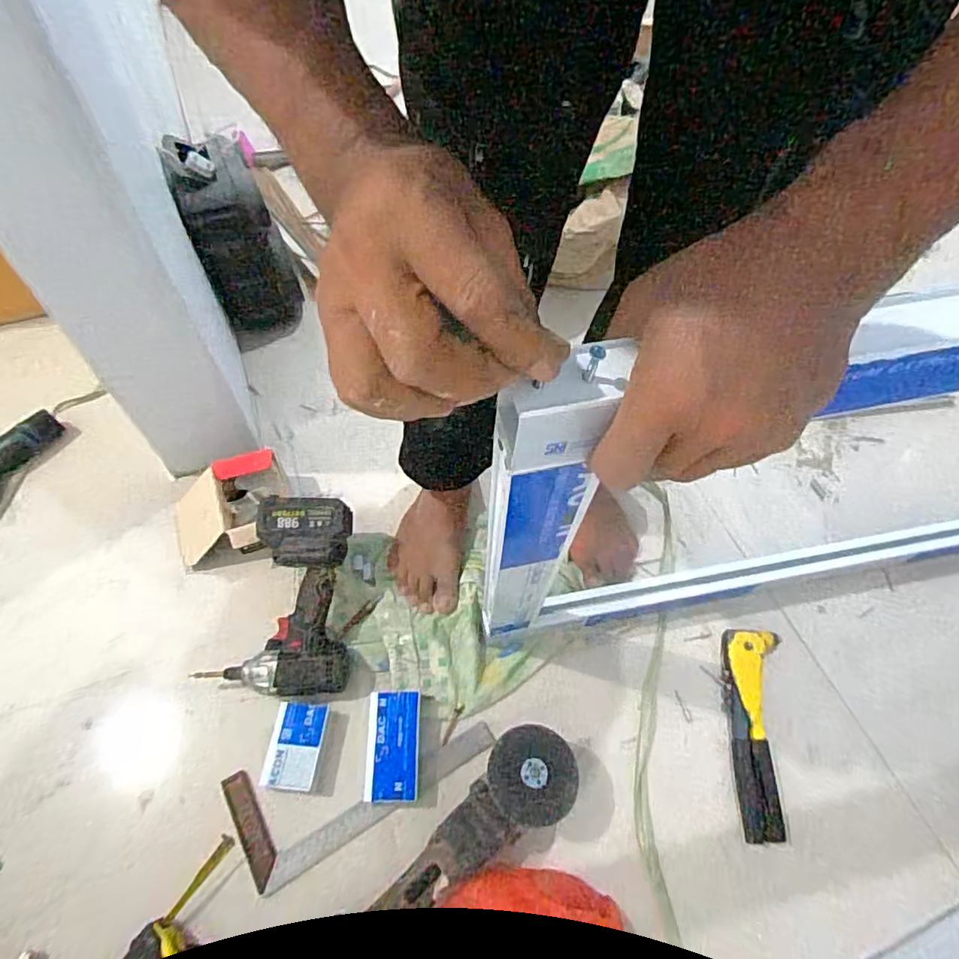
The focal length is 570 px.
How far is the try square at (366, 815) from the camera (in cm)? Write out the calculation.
Edges: (252, 879), (487, 724)
True span ~ 34.4 cm
Span in the image = sqrt((487 - 252)**2 + (879 - 724)**2) = 282 px
Distance = focal length * true span / span in the image = 570 * 34.4 / 282 = 69.5 cm
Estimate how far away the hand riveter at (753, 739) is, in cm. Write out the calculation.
Edges: (748, 629), (755, 844)
True span ~ 27.1 cm
Span in the image = sqrt((755 - 748)**2 + (844 - 629)**2) = 215 px
Distance = focal length * true span / span in the image = 570 * 27.1 / 215 = 71.8 cm
